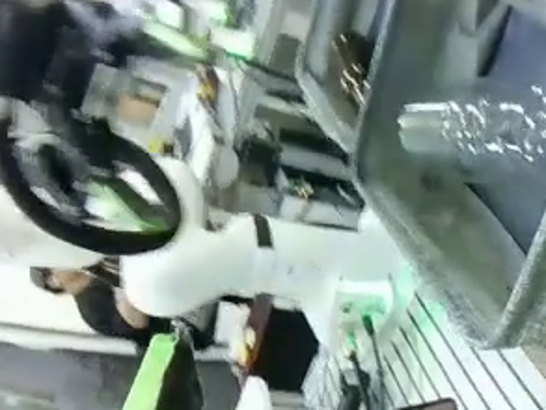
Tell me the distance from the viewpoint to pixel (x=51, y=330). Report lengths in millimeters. It's about 3569 millimeters away.
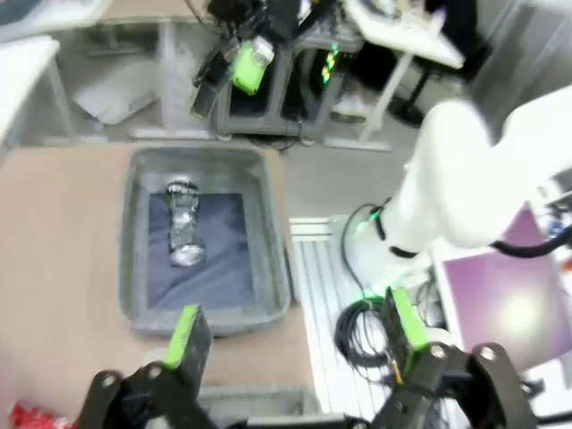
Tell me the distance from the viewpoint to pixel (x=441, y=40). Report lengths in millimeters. It's about 1579 millimeters away.
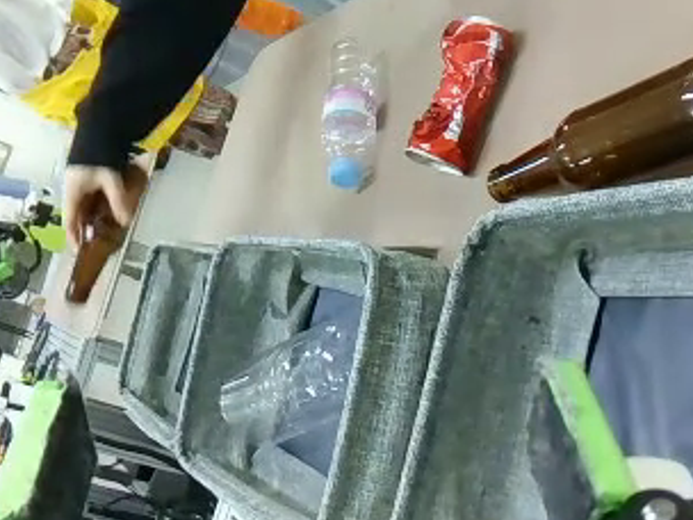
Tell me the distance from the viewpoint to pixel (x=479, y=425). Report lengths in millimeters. It's about 487 millimeters away.
